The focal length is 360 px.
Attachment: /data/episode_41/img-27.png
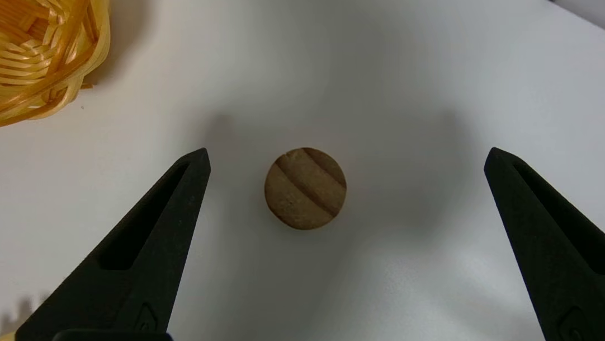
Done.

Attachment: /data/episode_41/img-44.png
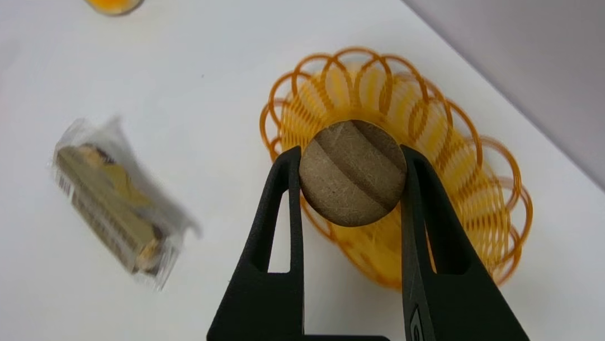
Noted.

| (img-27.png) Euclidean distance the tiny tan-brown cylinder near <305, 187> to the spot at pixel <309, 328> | 6.9 cm |
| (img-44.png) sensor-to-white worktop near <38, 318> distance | 26.4 cm |
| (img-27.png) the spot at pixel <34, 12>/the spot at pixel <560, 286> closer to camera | The spot at pixel <560, 286> |
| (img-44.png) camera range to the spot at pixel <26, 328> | 26.3 cm |
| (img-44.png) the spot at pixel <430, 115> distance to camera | 24.9 cm |
